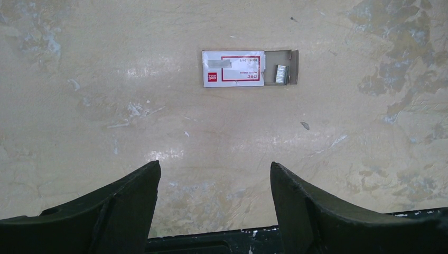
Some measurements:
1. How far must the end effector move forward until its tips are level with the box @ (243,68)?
Around 0.136 meters.
